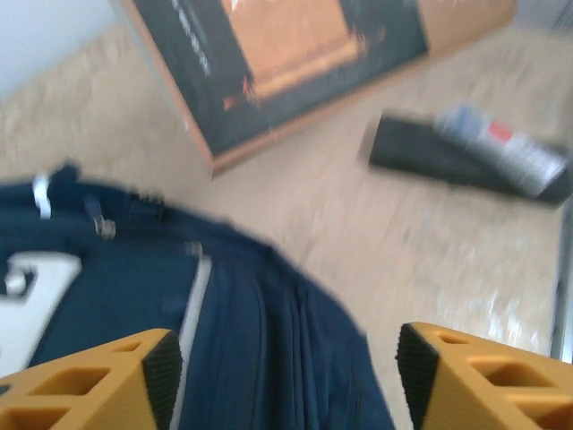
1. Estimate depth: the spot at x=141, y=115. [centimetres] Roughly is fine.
45 cm
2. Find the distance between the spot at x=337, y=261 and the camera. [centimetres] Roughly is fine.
33 cm
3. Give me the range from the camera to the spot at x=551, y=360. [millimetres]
69 mm
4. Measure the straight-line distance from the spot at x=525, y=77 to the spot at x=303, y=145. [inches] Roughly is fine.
13 in
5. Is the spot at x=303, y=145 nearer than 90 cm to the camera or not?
yes
